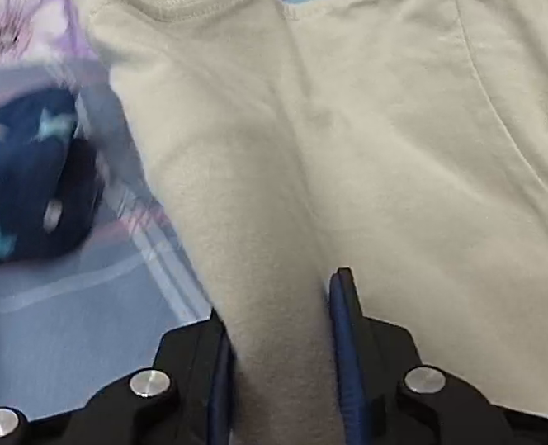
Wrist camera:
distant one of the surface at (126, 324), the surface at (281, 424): surface at (126, 324)
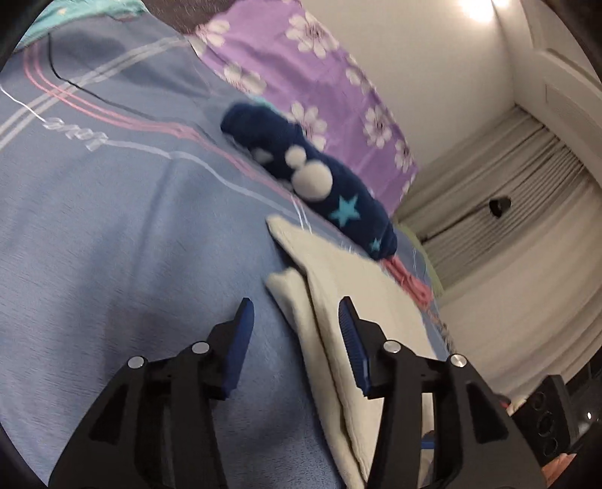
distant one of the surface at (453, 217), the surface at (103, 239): surface at (453, 217)
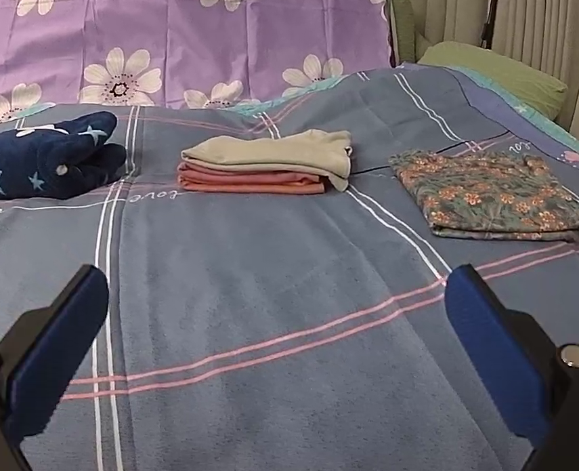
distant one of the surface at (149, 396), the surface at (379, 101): surface at (379, 101)
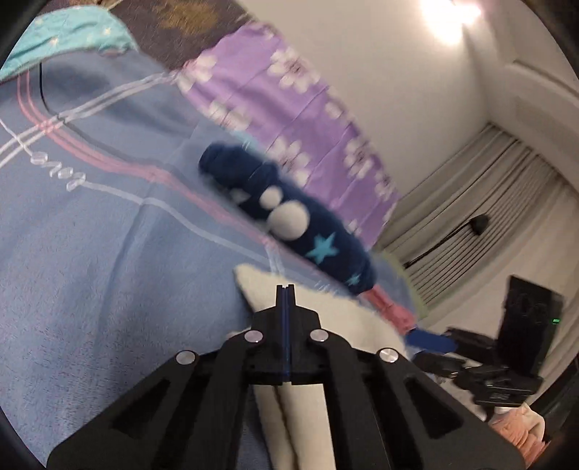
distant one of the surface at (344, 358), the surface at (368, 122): surface at (368, 122)
